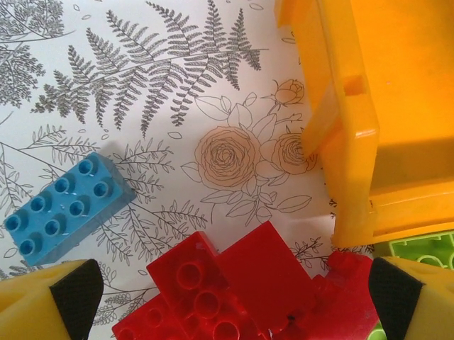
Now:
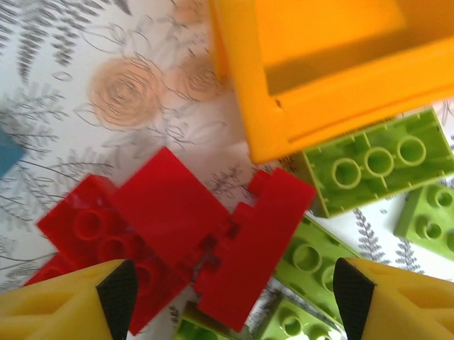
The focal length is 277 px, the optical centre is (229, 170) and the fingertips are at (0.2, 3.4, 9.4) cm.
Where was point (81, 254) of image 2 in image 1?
[179, 301]
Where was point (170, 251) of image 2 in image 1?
[262, 317]
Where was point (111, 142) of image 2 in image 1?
[208, 199]
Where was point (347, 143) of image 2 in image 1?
[432, 240]
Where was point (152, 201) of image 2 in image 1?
[252, 268]
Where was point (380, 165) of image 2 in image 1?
out of view
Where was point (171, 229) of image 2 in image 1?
[265, 297]
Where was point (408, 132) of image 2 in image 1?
out of view
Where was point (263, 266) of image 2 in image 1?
out of view
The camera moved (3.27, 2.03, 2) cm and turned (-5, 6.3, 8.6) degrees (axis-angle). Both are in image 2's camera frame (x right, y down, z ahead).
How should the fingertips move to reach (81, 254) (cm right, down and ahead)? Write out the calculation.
In image 1: (179, 301)
Lens distortion: small
Corrected for the turn = (179, 301) rotated by (5, -6.3, -8.6) degrees = (168, 283)
Parallax in x = 168 - 81 = 87 px
Pixels from centre = 168 - 229 = -61 px
Depth = (focal length * move right - pixels from centre * move ahead) / parallax = (277 * 3.27 - (-61) * 2) / 87 = (905.79 - (-122)) / 87 = 1027.79 / 87 = 11.8 cm
Right of the camera = (x - centre x) * depth / focal length = (81 - 229) * 11.8 / 277 = -6.3 cm
Down from the camera = (y - centre y) * depth / focal length = (254 - 170) * 11.8 / 277 = 3.6 cm
Offset = (right, down, depth) - fingertips = (-6.3, 3.6, 11.8) - (0.2, 3.4, 9.4) = (-6.5, 0.2, 2.4) cm
Between the fingers? no
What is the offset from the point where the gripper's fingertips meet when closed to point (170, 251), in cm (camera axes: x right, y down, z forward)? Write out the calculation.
In image 1: (262, 317)
Lens distortion: small
Corrected for the turn = (262, 317) rotated by (5, -6.3, -8.6) degrees = (250, 282)
Parallax in x = 250 - 170 = 80 px
Pixels from centre = 250 - 229 = 21 px
Depth = (focal length * move right - pixels from centre * move ahead) / parallax = (277 * 3.27 - 21 * 2) / 80 = (905.79 - 42) / 80 = 863.79 / 80 = 10.8 cm
Right of the camera = (x - centre x) * depth / focal length = (170 - 229) * 10.8 / 277 = -2.3 cm
Down from the camera = (y - centre y) * depth / focal length = (251 - 170) * 10.8 / 277 = 3.2 cm
Offset = (right, down, depth) - fingertips = (-2.3, 3.2, 10.8) - (0.2, 3.4, 9.4) = (-2.5, -0.2, 1.4) cm
Between the fingers? maybe
